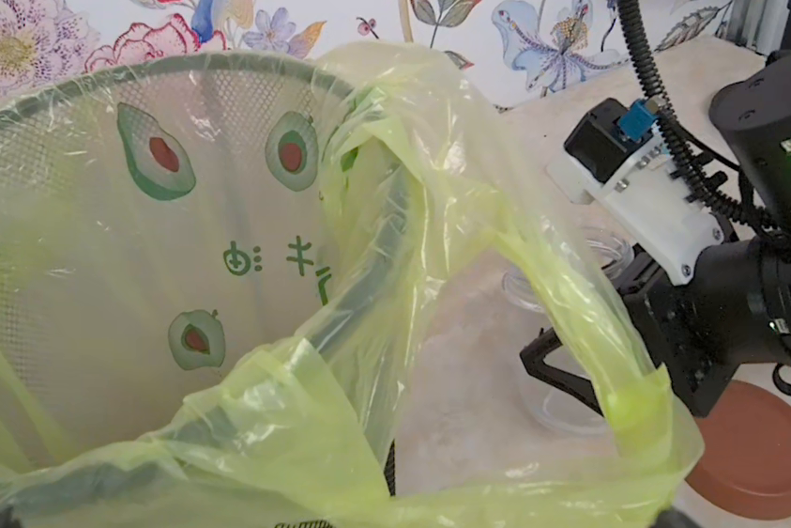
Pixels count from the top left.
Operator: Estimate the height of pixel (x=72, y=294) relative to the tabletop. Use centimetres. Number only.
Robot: 17.2
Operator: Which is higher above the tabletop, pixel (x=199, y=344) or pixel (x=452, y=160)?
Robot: pixel (x=452, y=160)
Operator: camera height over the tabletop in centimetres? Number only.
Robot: 40.8
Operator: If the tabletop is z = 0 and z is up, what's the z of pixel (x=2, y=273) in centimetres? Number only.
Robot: 20.5
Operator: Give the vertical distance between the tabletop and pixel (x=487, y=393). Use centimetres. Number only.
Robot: 0.0
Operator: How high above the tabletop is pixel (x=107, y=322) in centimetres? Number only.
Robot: 14.7
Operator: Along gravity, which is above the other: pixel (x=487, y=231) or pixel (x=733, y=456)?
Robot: pixel (x=487, y=231)
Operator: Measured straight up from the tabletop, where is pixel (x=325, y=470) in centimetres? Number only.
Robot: 24.6
